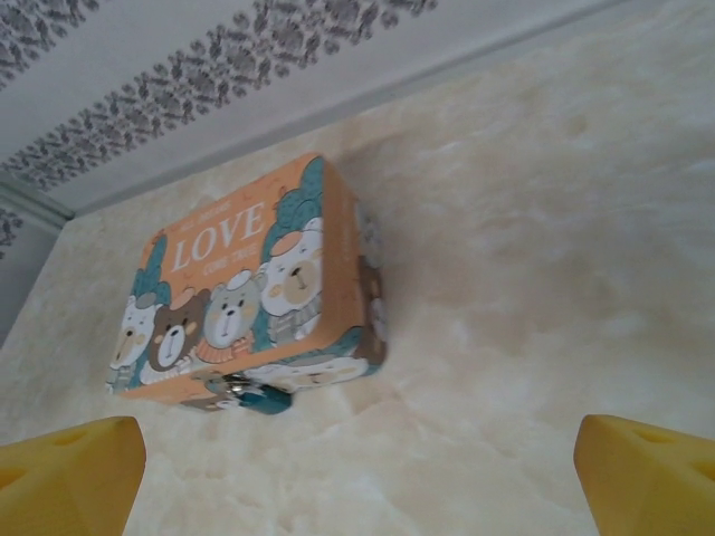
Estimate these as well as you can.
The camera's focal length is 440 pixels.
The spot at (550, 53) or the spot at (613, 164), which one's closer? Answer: the spot at (613, 164)
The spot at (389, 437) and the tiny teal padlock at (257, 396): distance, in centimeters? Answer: roughly 9 cm
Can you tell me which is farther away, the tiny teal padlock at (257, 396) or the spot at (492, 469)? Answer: the tiny teal padlock at (257, 396)
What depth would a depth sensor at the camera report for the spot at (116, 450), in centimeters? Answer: roughly 8 cm
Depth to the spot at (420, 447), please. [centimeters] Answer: roughly 23 cm
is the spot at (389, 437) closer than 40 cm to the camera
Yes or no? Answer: yes
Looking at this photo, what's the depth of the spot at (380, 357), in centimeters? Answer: roughly 26 cm
